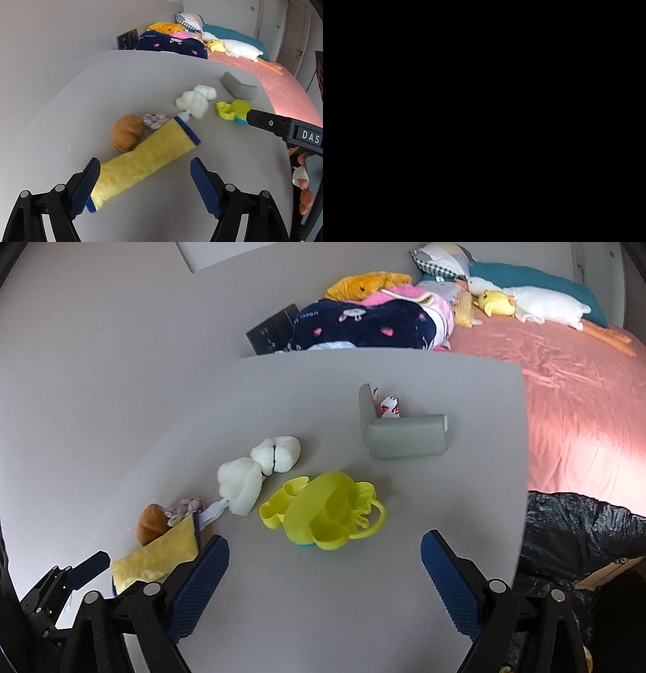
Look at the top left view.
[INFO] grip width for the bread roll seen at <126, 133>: 36 millimeters
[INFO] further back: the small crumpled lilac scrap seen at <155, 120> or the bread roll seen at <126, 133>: the small crumpled lilac scrap
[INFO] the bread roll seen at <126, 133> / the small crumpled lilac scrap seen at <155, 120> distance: 49 millimeters
